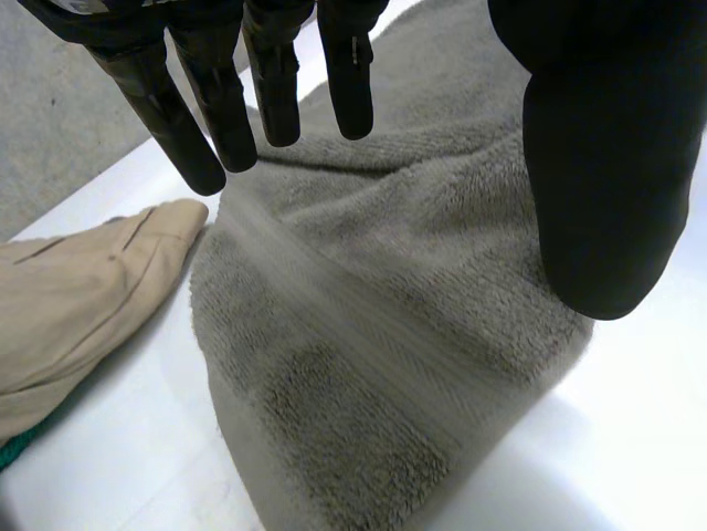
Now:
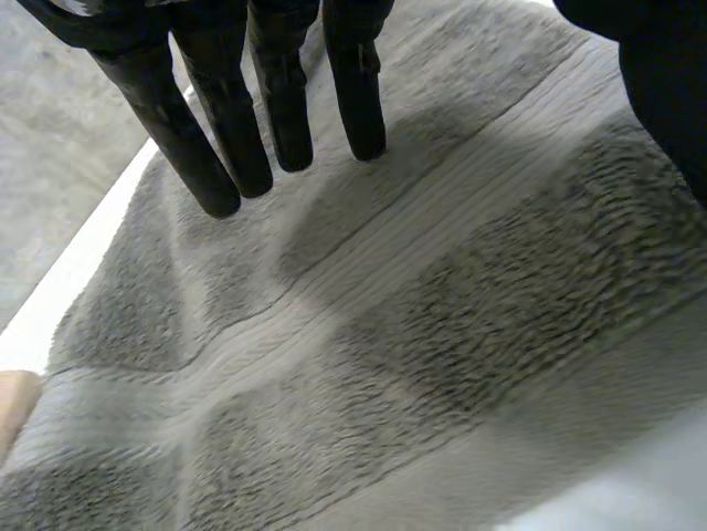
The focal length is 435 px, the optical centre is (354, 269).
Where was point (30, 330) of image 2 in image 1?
[140, 180]
